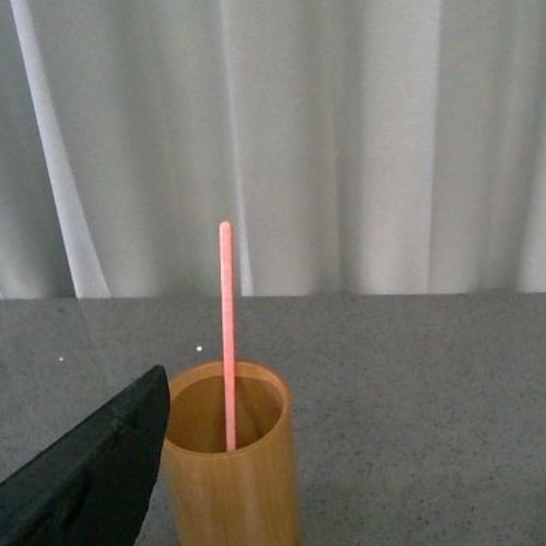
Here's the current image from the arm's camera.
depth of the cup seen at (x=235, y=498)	29.9 centimetres
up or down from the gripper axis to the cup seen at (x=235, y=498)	down
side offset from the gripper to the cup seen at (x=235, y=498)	6.5 centimetres left
